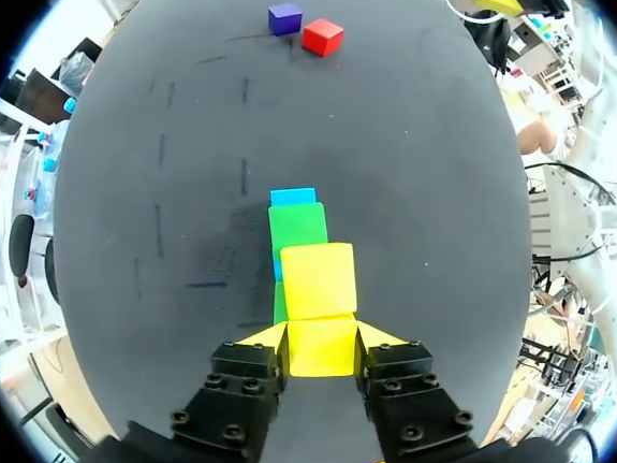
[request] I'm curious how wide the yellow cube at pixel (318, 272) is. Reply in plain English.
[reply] About 3.0 centimeters.
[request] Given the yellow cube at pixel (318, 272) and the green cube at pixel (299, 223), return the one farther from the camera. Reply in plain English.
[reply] That would be the green cube.
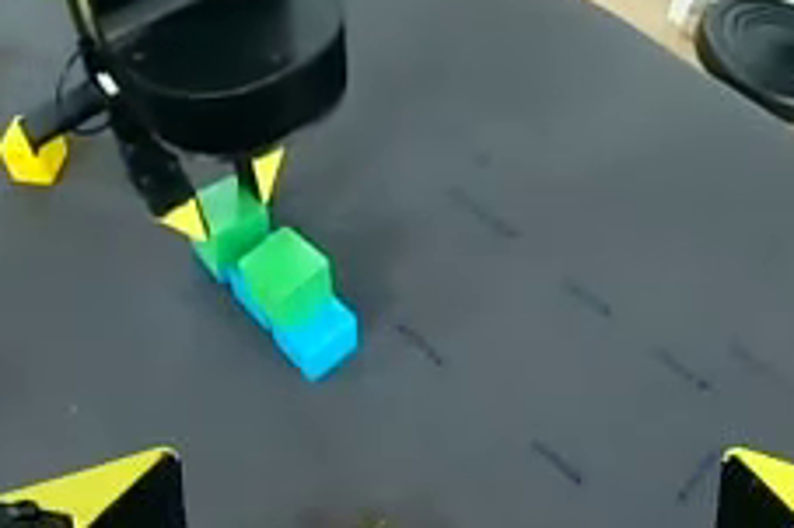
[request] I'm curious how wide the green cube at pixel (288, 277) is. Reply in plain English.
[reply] About 3.7 centimeters.
